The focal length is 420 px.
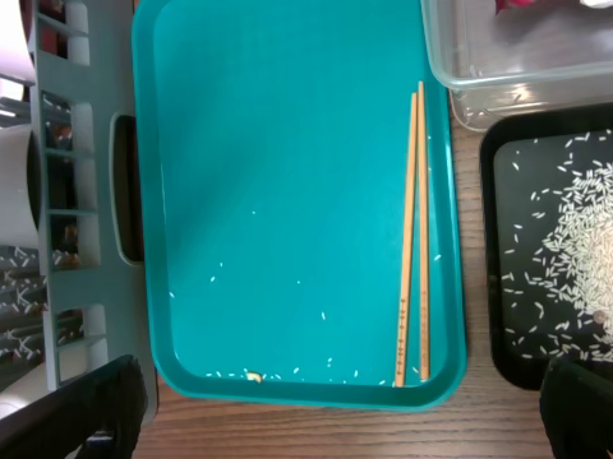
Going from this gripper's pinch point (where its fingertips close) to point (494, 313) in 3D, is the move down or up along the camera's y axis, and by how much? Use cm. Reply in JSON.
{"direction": "down", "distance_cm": 2.9}

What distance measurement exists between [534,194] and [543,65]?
0.096m

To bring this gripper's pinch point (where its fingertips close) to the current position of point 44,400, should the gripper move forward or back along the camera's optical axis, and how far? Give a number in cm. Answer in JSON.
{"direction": "back", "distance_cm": 2.0}

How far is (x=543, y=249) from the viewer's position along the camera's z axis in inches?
11.51

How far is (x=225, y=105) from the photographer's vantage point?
0.403m

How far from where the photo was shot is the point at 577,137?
0.282 m

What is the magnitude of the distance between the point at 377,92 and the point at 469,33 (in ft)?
0.273

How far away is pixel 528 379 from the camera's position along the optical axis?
0.295 meters

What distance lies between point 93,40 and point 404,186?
0.325m

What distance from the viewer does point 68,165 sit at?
0.389 m

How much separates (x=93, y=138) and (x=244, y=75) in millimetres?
152

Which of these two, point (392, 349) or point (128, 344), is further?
point (128, 344)

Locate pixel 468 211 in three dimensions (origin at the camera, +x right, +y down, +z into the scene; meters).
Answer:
(0.127, -0.015, 0.316)

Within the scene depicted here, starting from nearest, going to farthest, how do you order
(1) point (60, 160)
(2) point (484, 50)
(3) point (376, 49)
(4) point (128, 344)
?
(2) point (484, 50) → (3) point (376, 49) → (1) point (60, 160) → (4) point (128, 344)

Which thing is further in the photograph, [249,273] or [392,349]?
[249,273]

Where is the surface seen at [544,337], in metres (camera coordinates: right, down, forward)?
(0.177, 0.080, 0.293)

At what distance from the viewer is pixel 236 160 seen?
1.307 ft

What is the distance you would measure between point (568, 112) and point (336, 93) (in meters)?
0.182

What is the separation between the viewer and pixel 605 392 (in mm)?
70

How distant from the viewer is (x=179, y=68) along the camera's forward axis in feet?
1.393

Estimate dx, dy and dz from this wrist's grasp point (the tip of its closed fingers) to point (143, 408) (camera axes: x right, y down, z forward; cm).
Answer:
(-4.6, 0.8, 0.6)

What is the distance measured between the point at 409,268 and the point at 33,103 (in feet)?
1.113

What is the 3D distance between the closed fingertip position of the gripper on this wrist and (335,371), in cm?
28.1

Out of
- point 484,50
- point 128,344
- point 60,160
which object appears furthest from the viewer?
point 128,344

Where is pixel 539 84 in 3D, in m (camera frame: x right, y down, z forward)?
(0.128, -0.079, 0.215)

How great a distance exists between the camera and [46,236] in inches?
14.15

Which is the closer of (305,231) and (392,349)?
(392,349)
